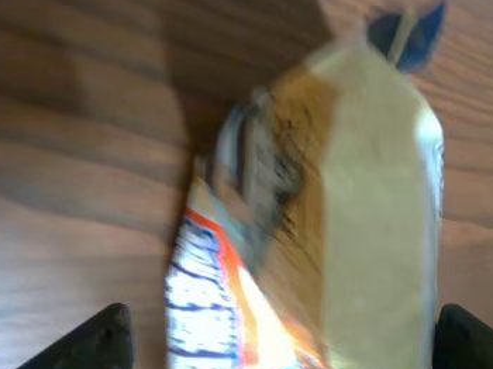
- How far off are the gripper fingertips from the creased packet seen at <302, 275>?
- 1.6 cm.
